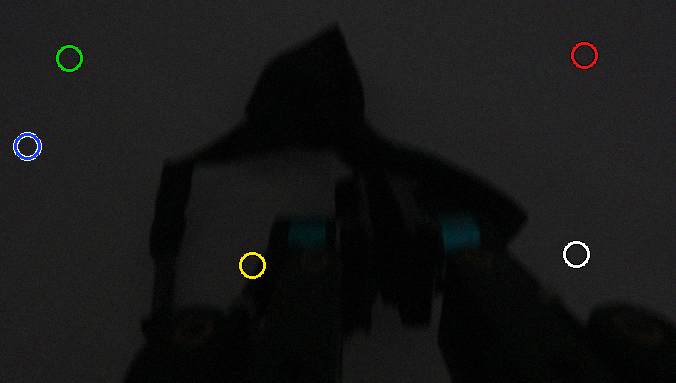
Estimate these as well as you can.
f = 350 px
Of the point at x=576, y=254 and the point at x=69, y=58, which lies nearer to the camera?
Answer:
the point at x=576, y=254
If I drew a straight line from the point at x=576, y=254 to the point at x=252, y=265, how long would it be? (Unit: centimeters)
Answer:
approximately 12.2 cm
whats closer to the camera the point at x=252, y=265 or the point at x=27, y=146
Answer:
the point at x=252, y=265
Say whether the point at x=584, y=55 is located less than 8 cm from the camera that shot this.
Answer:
no
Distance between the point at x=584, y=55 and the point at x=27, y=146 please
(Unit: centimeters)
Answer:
approximately 25.4 cm
